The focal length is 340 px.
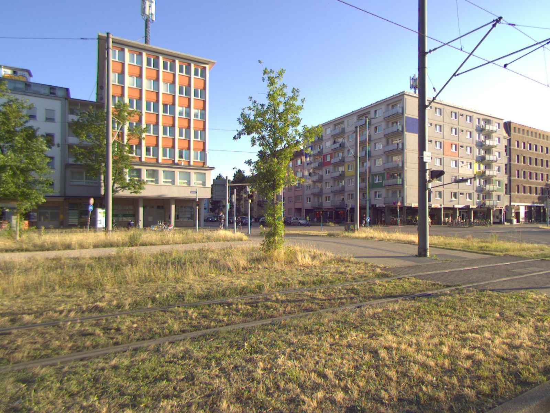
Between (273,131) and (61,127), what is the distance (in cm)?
4562

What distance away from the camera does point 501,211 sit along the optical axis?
67808 mm

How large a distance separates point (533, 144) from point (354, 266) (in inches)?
3445

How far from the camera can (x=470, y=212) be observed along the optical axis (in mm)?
72412

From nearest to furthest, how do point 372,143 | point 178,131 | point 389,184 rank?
point 178,131 < point 389,184 < point 372,143

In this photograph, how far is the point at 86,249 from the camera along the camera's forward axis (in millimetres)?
13014

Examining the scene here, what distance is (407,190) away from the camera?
5460 cm

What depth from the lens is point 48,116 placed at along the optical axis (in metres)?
45.7

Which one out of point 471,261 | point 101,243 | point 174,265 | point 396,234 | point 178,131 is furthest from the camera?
point 178,131

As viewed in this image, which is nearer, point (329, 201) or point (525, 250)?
point (525, 250)

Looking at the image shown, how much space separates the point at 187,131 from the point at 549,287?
45.8 m

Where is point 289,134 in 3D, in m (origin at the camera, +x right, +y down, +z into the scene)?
(0.48, -2.26, 11.13)

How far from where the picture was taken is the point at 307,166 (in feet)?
259

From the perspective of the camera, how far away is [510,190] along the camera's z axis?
69256mm

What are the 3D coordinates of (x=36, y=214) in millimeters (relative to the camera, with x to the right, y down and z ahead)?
(-30613, 1022, 44734)

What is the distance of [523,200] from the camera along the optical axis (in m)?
71.7

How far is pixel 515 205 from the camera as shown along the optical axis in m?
70.5

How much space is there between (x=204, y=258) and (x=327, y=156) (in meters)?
67.8

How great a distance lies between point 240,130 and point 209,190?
127 feet

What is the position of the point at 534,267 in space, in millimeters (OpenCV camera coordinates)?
(7282, 1643, 9194)

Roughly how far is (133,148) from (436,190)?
48771mm

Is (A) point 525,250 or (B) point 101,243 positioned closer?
(A) point 525,250

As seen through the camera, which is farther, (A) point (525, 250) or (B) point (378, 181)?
(B) point (378, 181)
